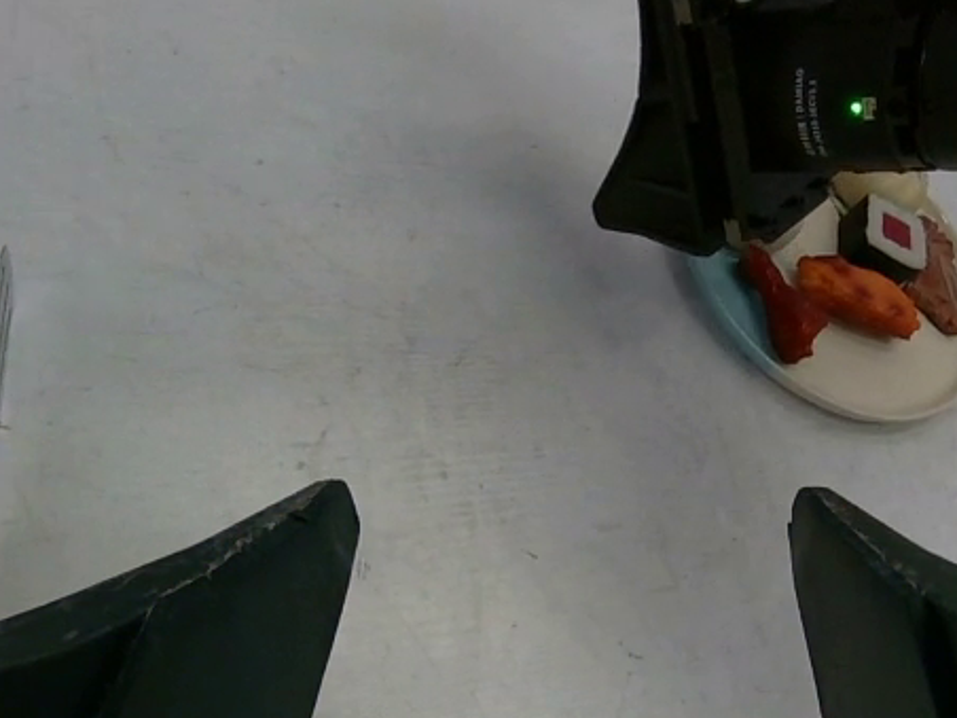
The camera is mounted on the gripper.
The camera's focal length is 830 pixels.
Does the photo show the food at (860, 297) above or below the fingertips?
Above
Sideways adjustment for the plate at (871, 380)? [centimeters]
15.3 cm to the right
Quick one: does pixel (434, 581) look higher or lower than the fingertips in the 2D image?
Lower
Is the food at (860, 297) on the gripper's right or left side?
Right
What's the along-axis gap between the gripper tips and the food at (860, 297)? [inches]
Roughly 9.5 in
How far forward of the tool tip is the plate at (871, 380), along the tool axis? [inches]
Roughly 8.6 in
